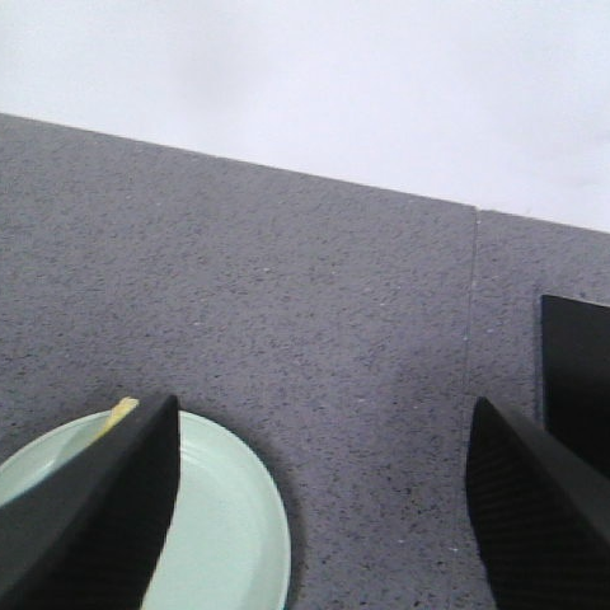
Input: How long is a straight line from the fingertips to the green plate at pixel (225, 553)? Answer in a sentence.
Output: The straight-line distance between the gripper tips and the green plate at pixel (225, 553) is 282 millimeters.
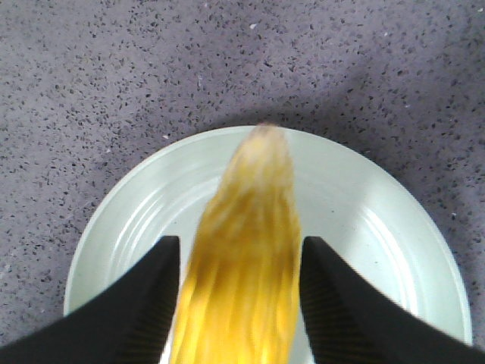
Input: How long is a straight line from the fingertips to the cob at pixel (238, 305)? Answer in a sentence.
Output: The straight-line distance between the gripper tips and the cob at pixel (238, 305) is 12 millimeters.
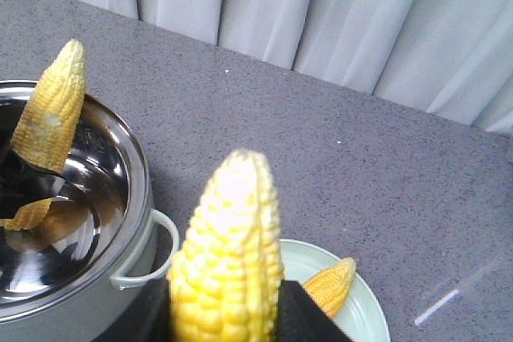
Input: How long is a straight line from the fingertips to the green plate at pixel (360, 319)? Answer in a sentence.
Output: The straight-line distance between the gripper tips and the green plate at pixel (360, 319) is 360 millimeters.
